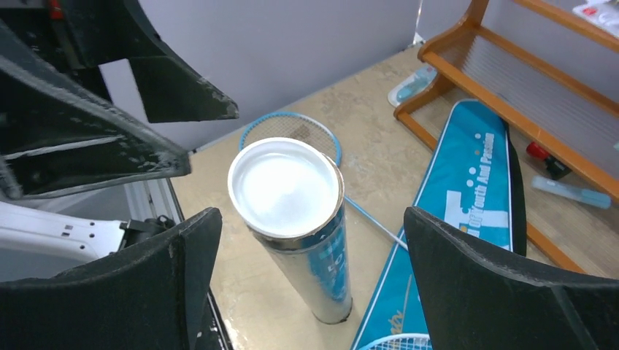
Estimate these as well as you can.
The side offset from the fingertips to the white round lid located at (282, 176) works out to 2 centimetres to the left.
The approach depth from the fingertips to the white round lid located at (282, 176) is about 4 centimetres.
